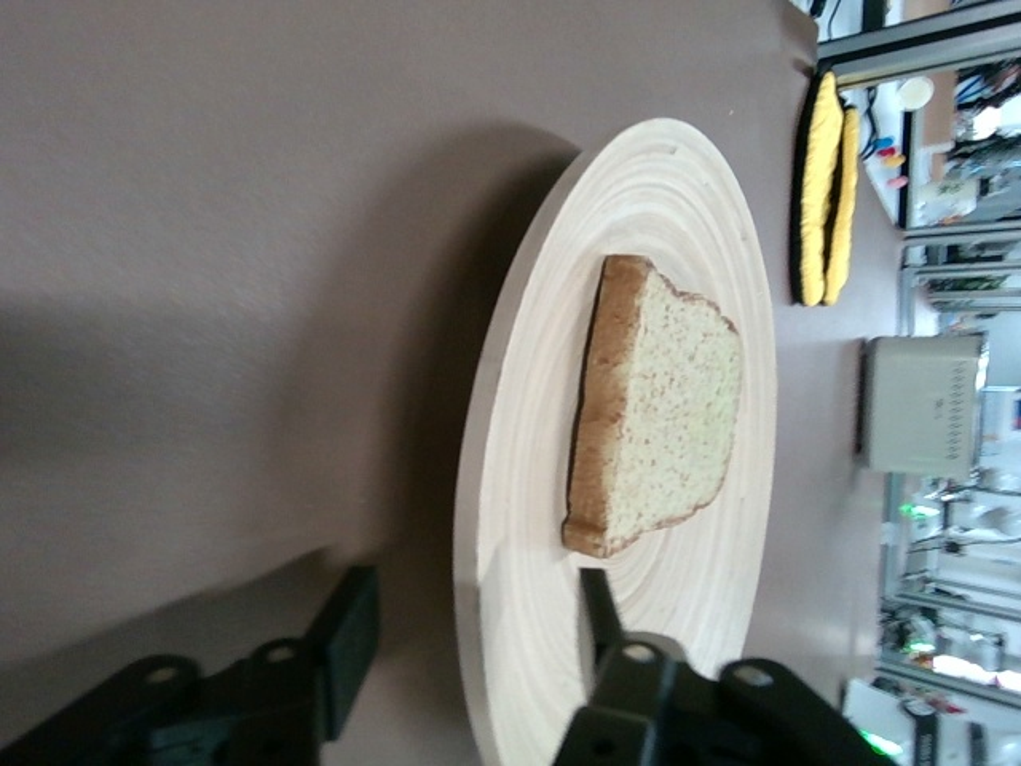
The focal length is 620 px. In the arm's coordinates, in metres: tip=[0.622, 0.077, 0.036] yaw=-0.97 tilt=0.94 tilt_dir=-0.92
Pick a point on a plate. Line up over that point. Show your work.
Plate: at (658, 195)
Spot straight below the gripper: (476, 623)
Error right in the image ≈ 0.123 m
Error up in the image ≈ 0.137 m
Image right, in the arm's axes = (cos(yaw), sin(yaw)) = (cos(-0.97), sin(-0.97)) = (0.565, -0.825)
Image up, in the arm's axes = (-sin(yaw), cos(yaw)) = (0.825, 0.565)
Move = error right * image right + error up * image up = 0.123 * (0.565, -0.825) + 0.137 * (0.825, 0.565) = (0.183, -0.024) m
Goal = tip + move = (0.622, 0.077) + (0.183, -0.024) = (0.805, 0.053) m
Distance to move = sqrt(0.183^2 + (-0.024)^2) = 0.185 m
Already lined up (within 0.02 m)? 0.185 >= 0.02, so no
